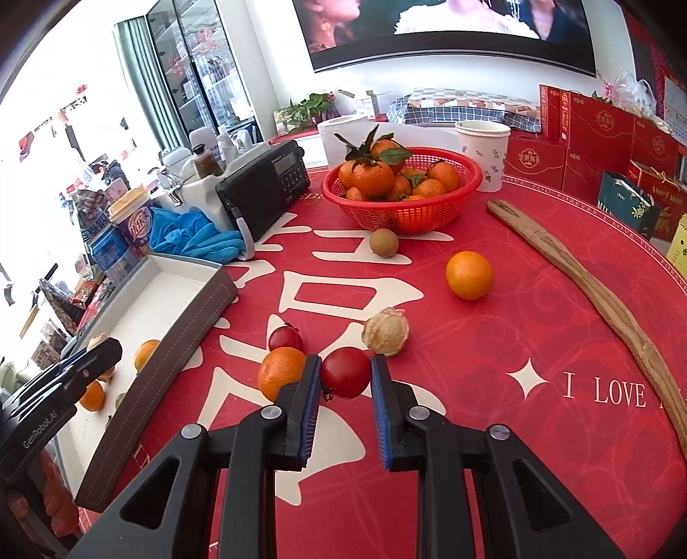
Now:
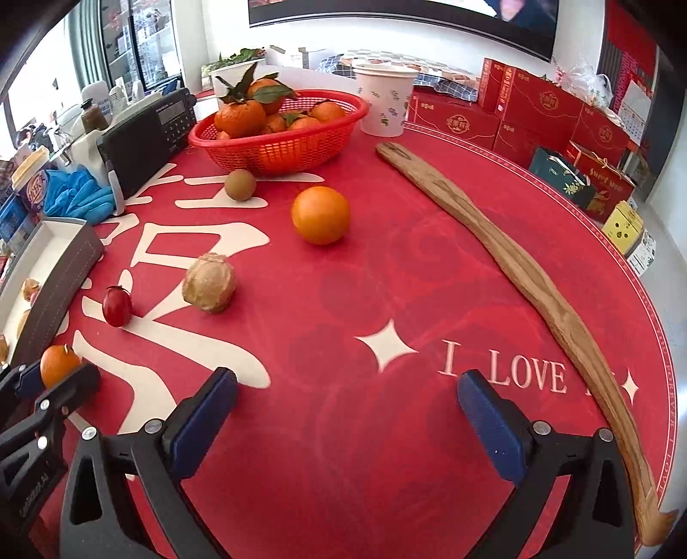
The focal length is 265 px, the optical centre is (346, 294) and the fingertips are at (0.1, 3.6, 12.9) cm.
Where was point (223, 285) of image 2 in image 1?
[404, 336]
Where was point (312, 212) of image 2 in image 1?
[465, 274]
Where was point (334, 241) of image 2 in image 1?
[480, 297]
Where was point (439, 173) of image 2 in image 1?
[543, 229]
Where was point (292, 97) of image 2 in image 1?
[409, 157]
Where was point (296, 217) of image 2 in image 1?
[451, 278]
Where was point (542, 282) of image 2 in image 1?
[628, 320]
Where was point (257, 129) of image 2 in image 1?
[388, 189]
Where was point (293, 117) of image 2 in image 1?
[418, 178]
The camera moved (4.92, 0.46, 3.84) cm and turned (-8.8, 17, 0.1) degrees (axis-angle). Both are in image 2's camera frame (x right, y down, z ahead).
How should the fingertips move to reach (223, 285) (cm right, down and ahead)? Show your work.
In image 1: (404, 336)
Lens distortion: too large to triangulate
Depth ≈ 12.3 cm
Right of the camera ≈ -6.2 cm
Down from the camera ≈ -0.4 cm
Offset = (right, down, depth) − fingertips = (-6.2, -0.4, 12.3) − (0.1, 3.6, 12.9) = (-6.3, -4.0, -0.6) cm
Between the fingers? no
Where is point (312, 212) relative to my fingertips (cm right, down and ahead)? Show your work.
In image 1: (465, 274)
Lens distortion: too large to triangulate
Depth ≈ 14.1 cm
Right of the camera = (x − centre x) × depth ÷ focal length = (312 − 346) × 14.1 ÷ 265 = -1.8 cm
Down from the camera = (y − centre y) × depth ÷ focal length = (212 − 294) × 14.1 ÷ 265 = -4.4 cm
Offset = (right, down, depth) − fingertips = (-1.8, -4.4, 14.1) − (0.1, 3.6, 12.9) = (-1.9, -8.0, 1.2) cm
Between the fingers? no
